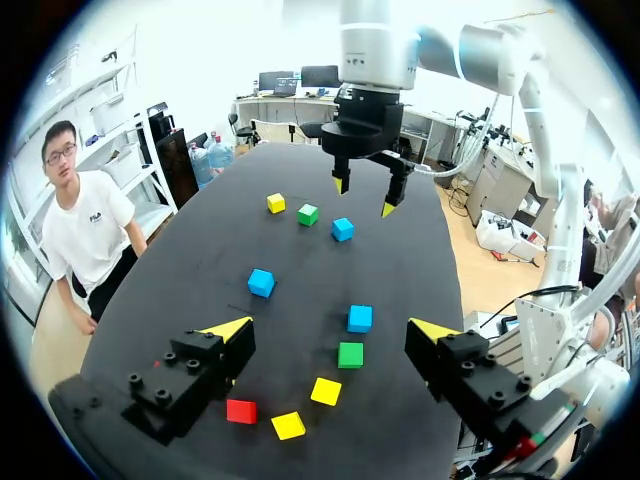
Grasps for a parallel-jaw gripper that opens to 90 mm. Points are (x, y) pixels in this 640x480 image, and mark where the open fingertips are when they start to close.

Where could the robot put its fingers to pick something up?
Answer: [[265, 210], [287, 203]]

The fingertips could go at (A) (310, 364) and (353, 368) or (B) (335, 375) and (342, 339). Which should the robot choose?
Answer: B

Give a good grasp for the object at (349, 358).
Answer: [[329, 357], [367, 358]]

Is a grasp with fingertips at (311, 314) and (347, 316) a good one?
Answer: No

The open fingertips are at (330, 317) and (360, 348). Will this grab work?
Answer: No

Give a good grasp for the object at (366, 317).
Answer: [[339, 319], [375, 323]]

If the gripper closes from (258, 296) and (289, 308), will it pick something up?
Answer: No

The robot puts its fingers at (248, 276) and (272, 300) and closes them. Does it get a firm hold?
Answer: Yes

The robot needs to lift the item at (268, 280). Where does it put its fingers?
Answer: [[253, 266], [274, 307]]

